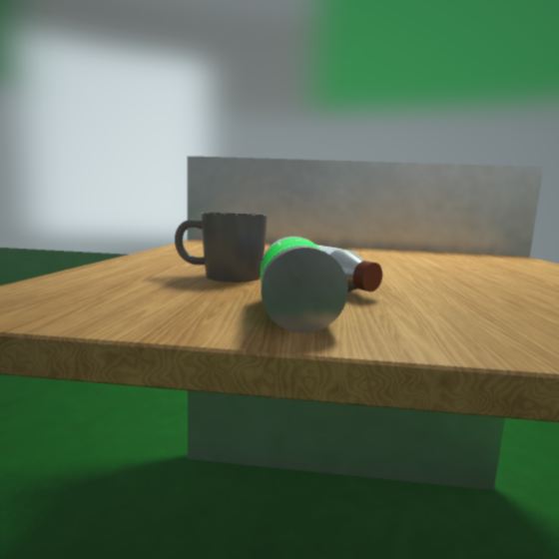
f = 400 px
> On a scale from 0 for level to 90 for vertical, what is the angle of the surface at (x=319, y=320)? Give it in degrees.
about 90 degrees
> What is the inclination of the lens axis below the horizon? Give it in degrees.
about 10 degrees
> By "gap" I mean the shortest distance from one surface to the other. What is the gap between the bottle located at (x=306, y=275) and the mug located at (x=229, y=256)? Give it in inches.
about 2.0 inches
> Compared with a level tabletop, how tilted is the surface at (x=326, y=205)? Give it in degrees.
about 90 degrees
